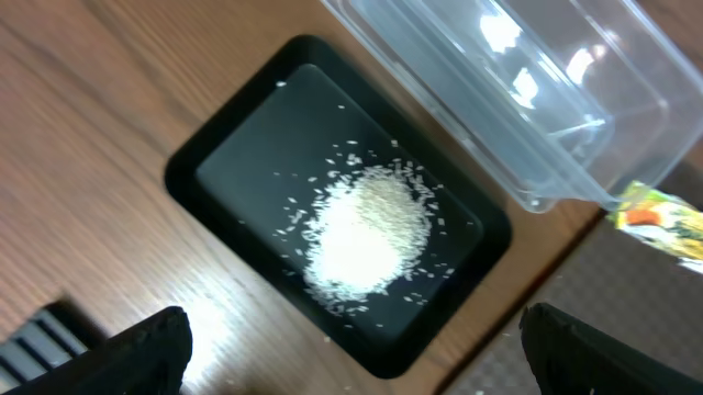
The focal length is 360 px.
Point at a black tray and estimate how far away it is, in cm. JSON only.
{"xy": [309, 105], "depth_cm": 34.8}
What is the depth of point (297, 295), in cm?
33.5
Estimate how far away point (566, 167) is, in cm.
27.1
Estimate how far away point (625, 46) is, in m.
0.305
